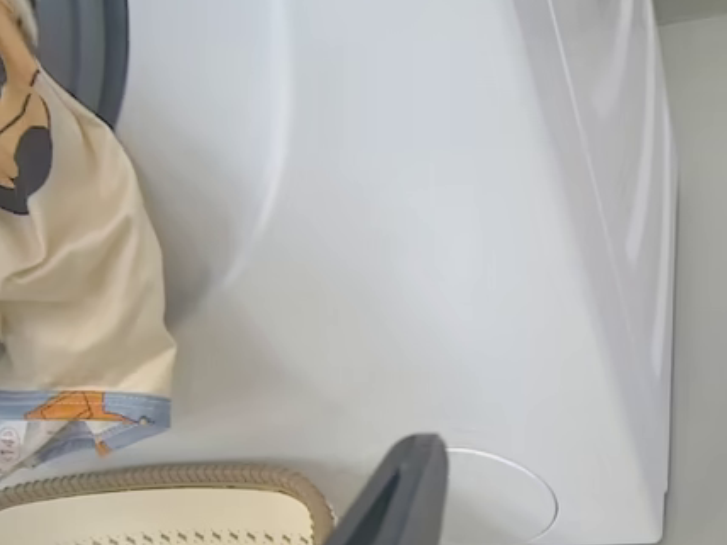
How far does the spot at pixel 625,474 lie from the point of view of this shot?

43.4cm.

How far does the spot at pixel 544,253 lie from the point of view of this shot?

34.1cm.

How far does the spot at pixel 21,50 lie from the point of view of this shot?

36.3cm.

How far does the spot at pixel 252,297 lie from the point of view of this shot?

40.4cm.

